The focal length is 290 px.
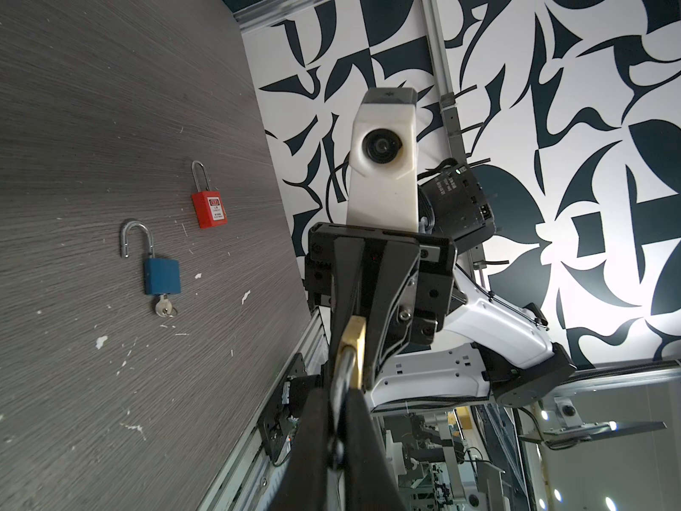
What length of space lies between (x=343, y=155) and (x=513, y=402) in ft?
1.96

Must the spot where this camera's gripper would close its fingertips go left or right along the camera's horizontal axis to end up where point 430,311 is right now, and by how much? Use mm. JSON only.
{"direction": "right", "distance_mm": 64}

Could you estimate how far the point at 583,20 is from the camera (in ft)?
2.04

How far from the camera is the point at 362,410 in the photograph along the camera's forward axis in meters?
0.08

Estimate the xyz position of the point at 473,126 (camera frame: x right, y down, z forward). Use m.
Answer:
(0.298, -0.272, 0.642)

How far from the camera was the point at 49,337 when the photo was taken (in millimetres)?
201

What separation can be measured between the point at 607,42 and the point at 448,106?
351 mm

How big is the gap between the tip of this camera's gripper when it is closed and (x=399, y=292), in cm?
7.5

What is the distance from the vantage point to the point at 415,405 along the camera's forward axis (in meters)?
0.47

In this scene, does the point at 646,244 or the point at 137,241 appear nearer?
the point at 137,241

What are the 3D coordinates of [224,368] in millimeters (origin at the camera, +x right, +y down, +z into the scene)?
(-155, 141, 384)

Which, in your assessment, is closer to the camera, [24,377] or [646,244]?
[24,377]

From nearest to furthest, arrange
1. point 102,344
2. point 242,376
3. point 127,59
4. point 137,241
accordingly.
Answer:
point 102,344 < point 137,241 < point 127,59 < point 242,376

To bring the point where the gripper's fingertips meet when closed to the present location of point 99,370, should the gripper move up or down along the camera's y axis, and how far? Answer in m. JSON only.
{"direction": "down", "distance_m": 0.040}

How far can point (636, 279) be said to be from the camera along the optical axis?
699 mm

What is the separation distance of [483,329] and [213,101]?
530mm

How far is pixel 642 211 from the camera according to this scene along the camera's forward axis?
67.1cm

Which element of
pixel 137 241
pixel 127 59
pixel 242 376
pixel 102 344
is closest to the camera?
pixel 102 344

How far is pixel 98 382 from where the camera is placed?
229 millimetres

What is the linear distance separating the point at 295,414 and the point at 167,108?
0.48 m

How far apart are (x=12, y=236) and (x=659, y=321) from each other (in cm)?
112.6

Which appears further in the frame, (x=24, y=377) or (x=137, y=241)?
(x=137, y=241)

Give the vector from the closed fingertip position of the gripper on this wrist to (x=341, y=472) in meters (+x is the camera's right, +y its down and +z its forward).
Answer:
(0.003, -0.001, -0.028)

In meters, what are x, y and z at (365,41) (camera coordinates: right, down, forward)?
(0.062, -0.496, 0.689)

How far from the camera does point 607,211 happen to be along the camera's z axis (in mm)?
681

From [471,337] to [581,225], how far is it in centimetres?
56.3

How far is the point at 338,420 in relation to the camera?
0.261 ft
